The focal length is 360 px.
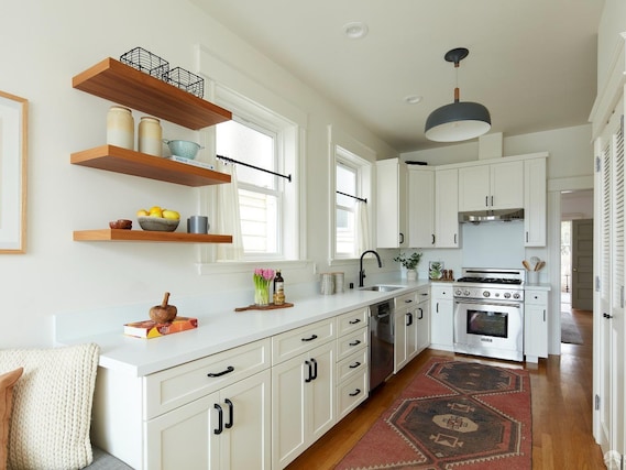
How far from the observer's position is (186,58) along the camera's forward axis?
2.19 m

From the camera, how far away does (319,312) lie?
2.34 metres

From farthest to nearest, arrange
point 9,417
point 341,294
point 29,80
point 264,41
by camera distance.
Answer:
point 341,294
point 264,41
point 29,80
point 9,417

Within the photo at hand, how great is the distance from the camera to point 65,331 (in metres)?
1.61

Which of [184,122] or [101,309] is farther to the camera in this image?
[184,122]

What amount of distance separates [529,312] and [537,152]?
79.3 inches

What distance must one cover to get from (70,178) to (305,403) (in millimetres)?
1684

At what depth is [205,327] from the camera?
6.22ft

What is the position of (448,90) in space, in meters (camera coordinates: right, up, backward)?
(1.27, 1.35, -3.34)

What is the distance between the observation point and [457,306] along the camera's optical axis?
14.2 feet

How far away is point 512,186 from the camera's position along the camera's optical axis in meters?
4.33

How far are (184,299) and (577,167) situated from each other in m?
4.65

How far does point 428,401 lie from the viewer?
2953 millimetres

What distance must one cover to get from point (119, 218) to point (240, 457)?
50.5 inches

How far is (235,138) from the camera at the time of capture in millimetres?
2706

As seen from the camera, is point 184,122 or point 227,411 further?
point 184,122

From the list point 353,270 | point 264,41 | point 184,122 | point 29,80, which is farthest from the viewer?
point 353,270

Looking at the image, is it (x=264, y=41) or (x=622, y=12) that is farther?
(x=264, y=41)

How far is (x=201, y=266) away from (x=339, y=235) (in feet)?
6.77

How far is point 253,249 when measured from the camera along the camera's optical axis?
2843 millimetres

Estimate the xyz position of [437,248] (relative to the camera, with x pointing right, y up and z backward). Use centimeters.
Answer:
(175, -19, -500)

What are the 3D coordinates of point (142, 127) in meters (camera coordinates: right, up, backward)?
(-0.83, 0.53, -1.80)

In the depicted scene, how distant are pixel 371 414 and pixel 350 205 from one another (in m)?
2.30
